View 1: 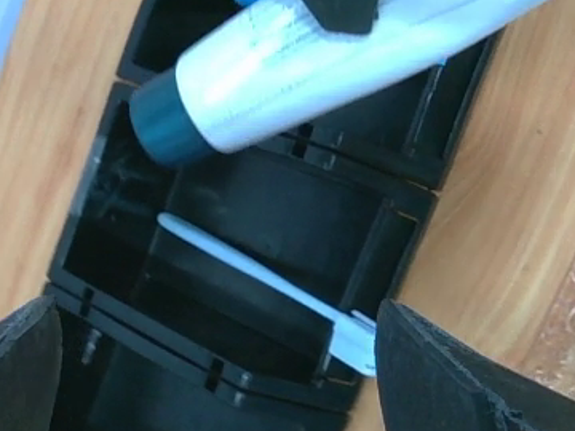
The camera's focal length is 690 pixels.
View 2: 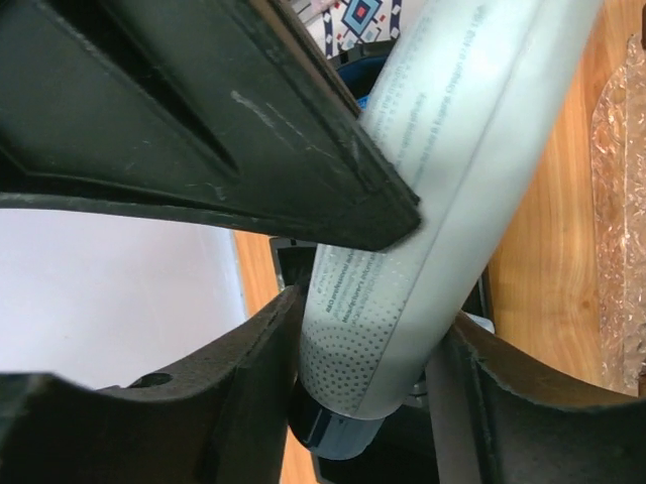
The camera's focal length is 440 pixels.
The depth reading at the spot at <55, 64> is 3.0 in.
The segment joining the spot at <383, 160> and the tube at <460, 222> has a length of 0.8 in.
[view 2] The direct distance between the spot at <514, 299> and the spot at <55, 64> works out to 12.4 in.
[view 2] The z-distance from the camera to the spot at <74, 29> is 2.8 in.
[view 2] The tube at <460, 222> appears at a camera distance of 3.3 in.
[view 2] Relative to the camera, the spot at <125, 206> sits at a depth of 3.3 in.
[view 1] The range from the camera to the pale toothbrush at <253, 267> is 15.0 in.
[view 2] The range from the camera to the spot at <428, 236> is 3.4 in.
